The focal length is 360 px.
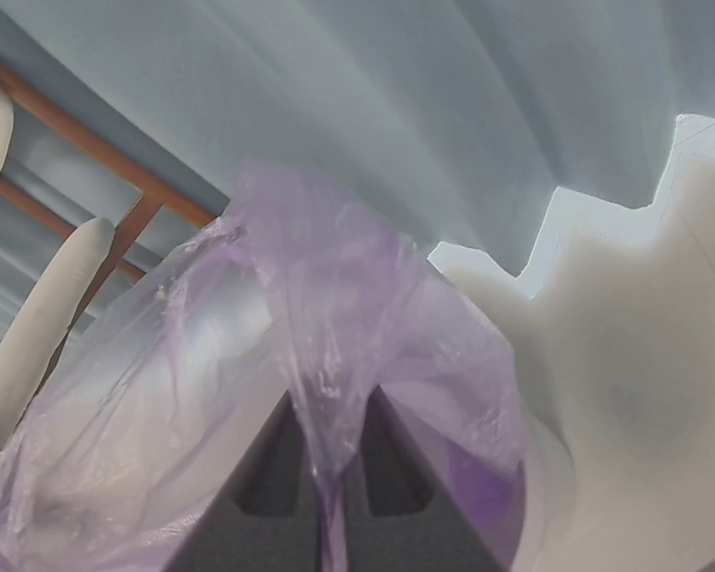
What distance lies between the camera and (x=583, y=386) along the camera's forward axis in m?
0.374

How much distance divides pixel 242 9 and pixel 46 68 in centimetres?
27.1

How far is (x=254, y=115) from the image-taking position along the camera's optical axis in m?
0.355

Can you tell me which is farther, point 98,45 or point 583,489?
point 583,489

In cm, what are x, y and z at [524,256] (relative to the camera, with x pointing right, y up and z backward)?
(21.4, 3.0, -44.8)

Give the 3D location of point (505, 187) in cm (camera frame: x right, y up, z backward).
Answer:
(16.8, 10.4, -38.4)

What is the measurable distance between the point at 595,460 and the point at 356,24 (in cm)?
46.3

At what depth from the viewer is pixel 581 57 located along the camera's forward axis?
237mm

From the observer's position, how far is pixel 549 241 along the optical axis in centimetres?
47.4

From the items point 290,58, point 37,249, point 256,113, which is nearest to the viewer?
point 290,58

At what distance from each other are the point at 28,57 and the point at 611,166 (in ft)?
2.242

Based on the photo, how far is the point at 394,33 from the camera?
25.0 cm

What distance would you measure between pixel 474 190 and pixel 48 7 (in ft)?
1.532

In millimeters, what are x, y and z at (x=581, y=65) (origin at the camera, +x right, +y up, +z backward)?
(198, 176, -246)

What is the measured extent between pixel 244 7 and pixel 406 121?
17.3cm

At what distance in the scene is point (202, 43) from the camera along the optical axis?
292 millimetres

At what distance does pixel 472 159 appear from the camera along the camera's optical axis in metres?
0.340

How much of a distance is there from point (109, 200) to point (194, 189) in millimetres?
227

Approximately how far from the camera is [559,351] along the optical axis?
0.409 metres

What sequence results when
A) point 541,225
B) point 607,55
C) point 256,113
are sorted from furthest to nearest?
point 541,225, point 256,113, point 607,55

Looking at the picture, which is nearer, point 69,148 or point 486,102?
point 486,102

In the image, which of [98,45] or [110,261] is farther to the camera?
[110,261]

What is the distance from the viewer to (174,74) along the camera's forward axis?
0.295 meters
